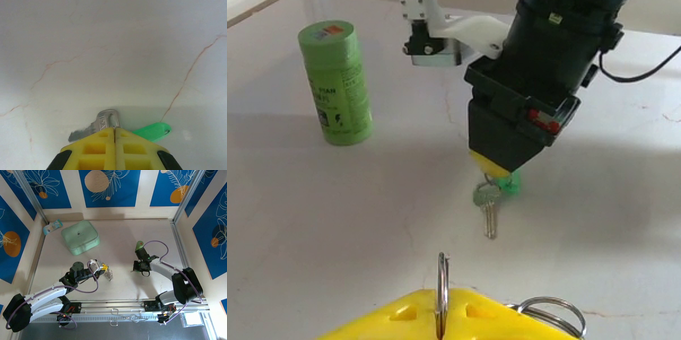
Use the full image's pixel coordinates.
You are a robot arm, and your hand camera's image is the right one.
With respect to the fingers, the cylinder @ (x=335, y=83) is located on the left.
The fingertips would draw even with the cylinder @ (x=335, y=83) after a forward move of 301 mm.
